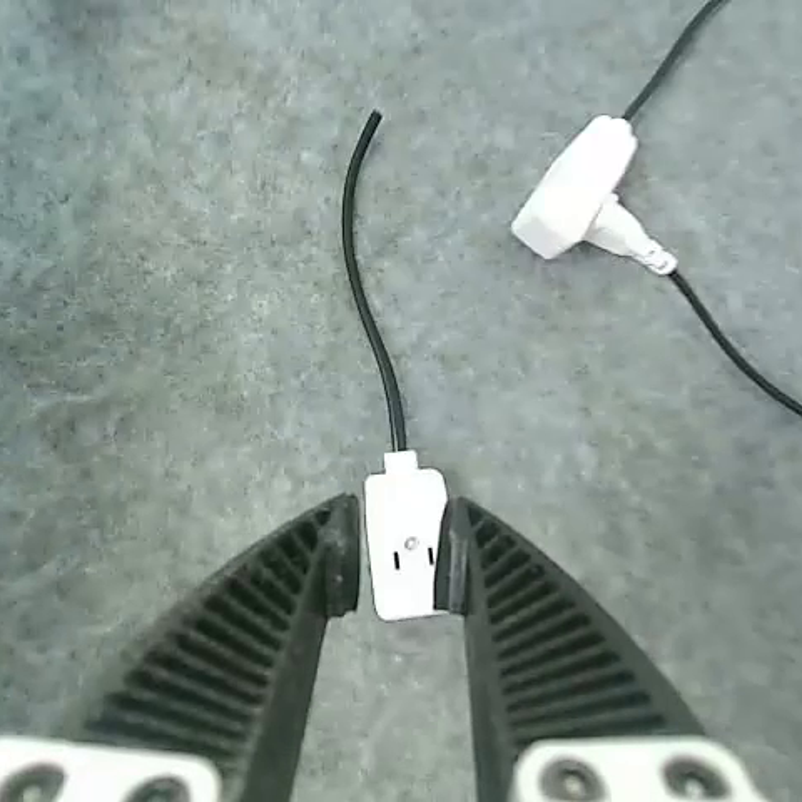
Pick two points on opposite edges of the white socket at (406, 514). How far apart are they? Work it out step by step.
Actual size: about 5.7 cm
Endpoints: (406, 451), (406, 619)
Apparent size = 619 - 451 = 168 px
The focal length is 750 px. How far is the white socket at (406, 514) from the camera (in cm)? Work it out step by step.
Distance from the camera = focal length * actual size / apparent size = 750 * 5.7 / 168 = 25.4 cm
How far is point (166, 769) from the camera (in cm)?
7.3
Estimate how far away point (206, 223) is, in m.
0.274
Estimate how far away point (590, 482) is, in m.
0.291
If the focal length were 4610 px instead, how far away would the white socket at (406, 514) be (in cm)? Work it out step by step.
Distance from the camera = focal length * actual size / apparent size = 4610 * 5.7 / 168 = 156.4 cm
